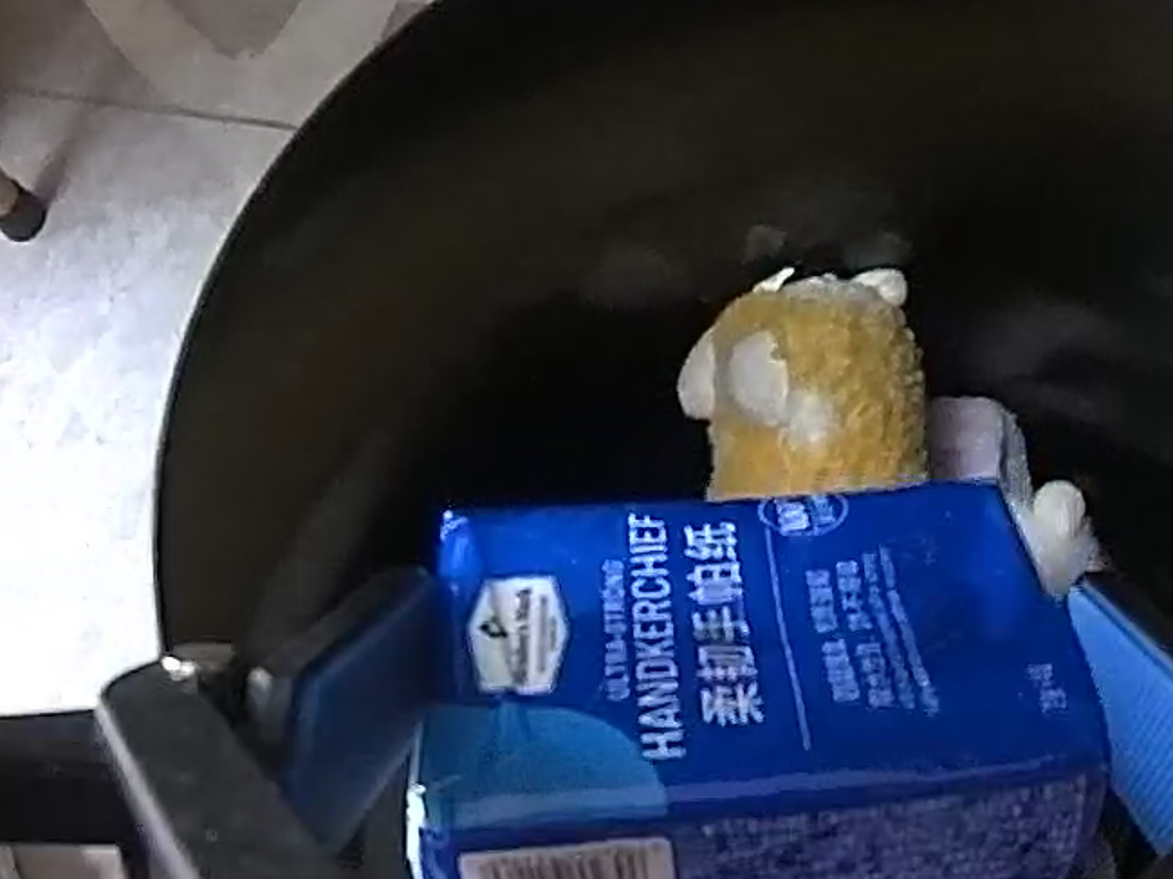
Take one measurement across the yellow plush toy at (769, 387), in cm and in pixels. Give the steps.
True size ~ 6.3 cm
Edges: (679, 395), (924, 375)
Size in the image = sqrt((924 - 679)**2 + (395 - 375)**2) = 246 px
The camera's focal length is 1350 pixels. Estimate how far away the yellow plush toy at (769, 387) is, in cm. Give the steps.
Distance = focal length * true size / size in the image = 1350 * 6.3 / 246 = 34.6 cm
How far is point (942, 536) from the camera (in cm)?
14.0
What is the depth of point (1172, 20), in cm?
23.5
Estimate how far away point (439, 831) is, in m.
0.109
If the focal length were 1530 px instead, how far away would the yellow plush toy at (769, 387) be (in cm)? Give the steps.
Distance = focal length * true size / size in the image = 1530 * 6.3 / 246 = 39.2 cm
